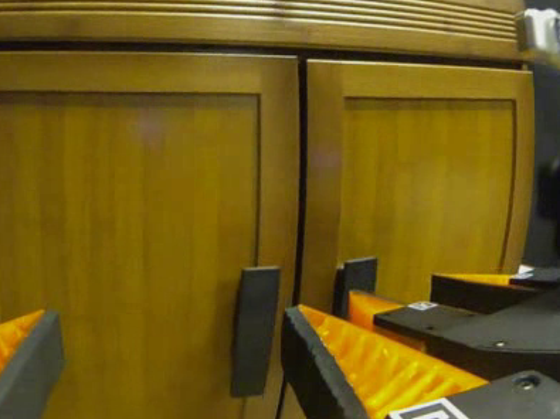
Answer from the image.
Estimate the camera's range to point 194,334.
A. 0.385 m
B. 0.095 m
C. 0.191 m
A
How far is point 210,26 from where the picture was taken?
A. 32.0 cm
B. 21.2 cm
A
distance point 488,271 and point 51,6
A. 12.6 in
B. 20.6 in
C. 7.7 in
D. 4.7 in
B
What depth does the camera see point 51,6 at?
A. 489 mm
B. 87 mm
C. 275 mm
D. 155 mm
C
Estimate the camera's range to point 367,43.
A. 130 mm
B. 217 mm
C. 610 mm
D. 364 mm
D
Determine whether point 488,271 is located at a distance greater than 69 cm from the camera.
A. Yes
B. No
B
